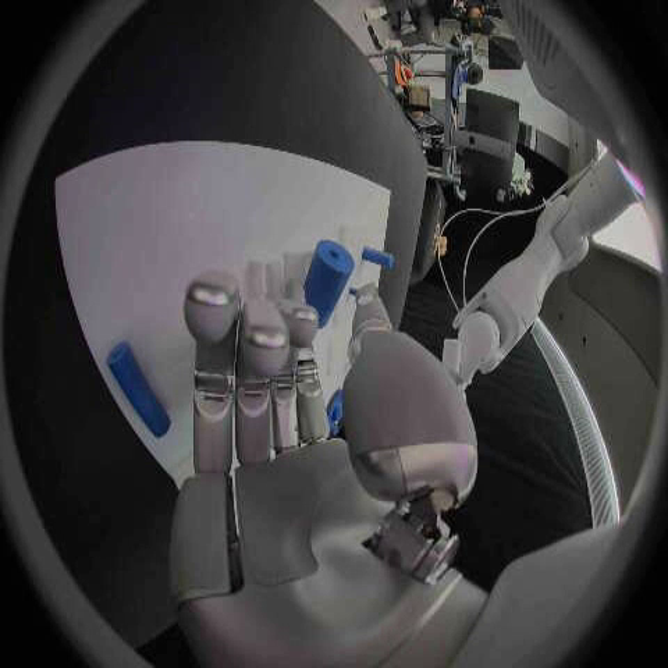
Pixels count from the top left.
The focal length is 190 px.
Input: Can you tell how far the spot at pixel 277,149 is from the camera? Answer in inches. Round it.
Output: 4 in
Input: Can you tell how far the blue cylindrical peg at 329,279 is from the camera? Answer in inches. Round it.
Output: 6 in
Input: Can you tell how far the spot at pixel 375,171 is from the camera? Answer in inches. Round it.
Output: 9 in
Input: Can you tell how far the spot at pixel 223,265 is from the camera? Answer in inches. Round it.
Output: 4 in
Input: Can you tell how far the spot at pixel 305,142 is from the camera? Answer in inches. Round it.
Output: 5 in
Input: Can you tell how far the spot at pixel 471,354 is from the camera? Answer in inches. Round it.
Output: 11 in
